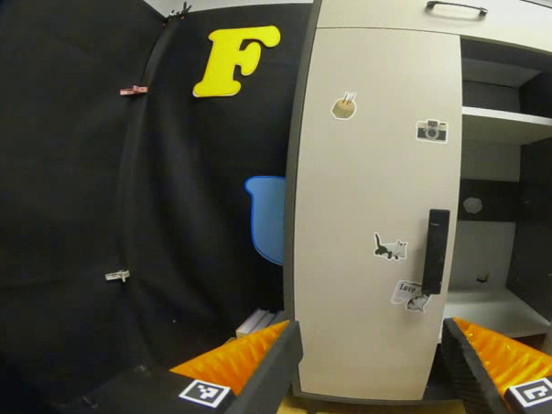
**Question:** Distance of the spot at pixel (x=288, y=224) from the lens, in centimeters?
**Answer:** 47.3

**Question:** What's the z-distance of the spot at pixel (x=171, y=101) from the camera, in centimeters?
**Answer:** 93.3

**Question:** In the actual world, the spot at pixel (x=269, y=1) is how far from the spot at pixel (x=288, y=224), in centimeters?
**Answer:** 101.2

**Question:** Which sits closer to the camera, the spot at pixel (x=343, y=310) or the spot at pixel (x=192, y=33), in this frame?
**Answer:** spot at pixel (x=343, y=310)

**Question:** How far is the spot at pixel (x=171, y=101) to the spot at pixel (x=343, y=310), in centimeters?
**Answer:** 90.9

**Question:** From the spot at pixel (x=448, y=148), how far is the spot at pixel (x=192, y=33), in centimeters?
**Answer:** 103.6

